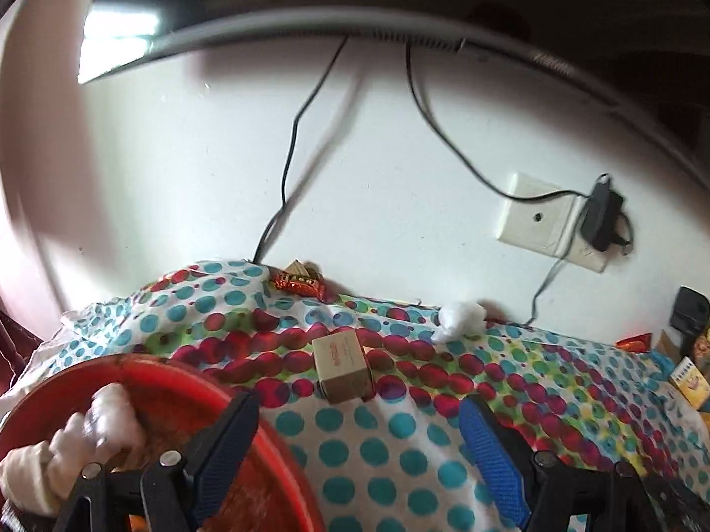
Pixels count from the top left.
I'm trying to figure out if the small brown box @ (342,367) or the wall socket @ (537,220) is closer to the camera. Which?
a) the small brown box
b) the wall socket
a
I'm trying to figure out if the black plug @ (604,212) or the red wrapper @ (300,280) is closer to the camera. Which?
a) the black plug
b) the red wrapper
a
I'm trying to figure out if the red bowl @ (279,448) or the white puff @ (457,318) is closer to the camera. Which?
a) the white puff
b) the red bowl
b
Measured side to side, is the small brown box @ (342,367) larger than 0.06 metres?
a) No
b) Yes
a
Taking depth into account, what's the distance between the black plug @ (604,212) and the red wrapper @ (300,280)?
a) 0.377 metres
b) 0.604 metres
a
